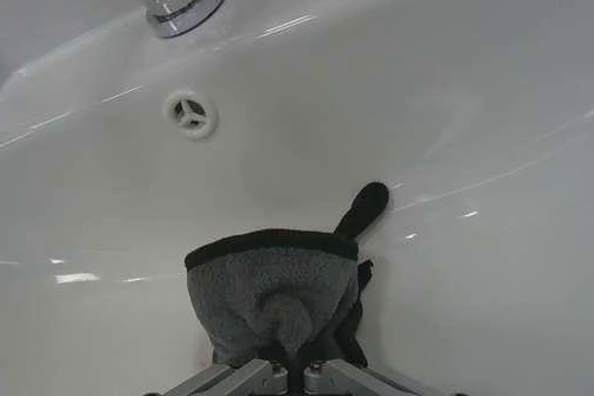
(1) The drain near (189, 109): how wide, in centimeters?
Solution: 2.9 centimeters
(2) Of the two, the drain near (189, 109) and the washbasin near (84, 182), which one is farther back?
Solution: the washbasin
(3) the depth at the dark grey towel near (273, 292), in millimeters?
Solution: 178 millimeters
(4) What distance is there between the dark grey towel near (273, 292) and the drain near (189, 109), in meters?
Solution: 0.120 meters
